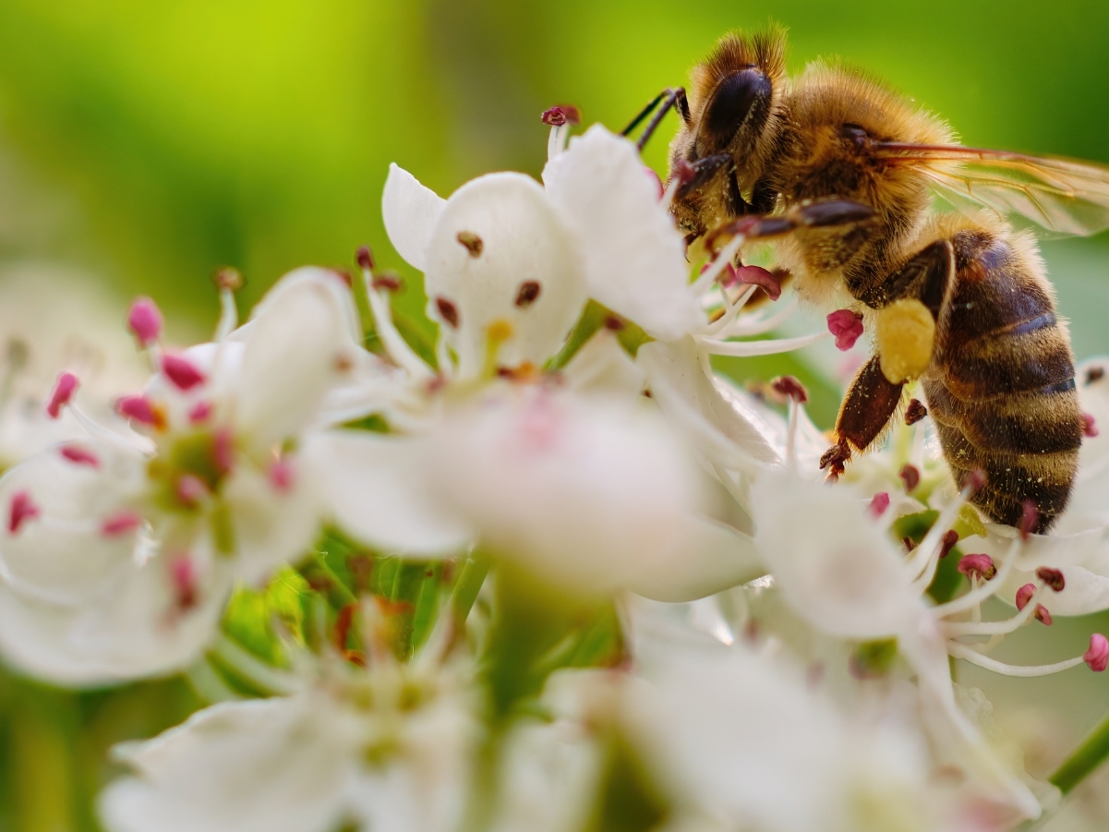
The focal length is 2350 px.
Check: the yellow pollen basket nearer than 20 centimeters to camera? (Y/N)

Y

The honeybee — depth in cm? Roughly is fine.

7 centimeters

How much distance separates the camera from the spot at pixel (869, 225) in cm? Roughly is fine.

7 centimeters

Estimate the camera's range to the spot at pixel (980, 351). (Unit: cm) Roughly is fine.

7 centimeters

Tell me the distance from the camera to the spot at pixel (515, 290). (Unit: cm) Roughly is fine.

6 centimeters

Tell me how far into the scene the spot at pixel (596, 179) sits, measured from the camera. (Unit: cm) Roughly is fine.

6 centimeters

